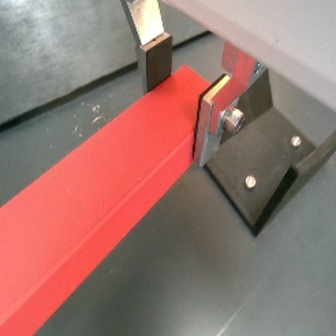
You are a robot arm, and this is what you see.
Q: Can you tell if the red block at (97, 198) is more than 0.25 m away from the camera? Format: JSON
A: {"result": false}
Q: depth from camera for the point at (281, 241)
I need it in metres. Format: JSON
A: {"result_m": 0.196}
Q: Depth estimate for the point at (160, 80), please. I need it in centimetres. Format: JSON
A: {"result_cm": 15.5}
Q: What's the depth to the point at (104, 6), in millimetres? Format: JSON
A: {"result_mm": 273}
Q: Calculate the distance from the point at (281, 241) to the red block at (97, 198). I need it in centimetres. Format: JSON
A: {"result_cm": 16.9}
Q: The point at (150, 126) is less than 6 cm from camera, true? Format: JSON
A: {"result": false}
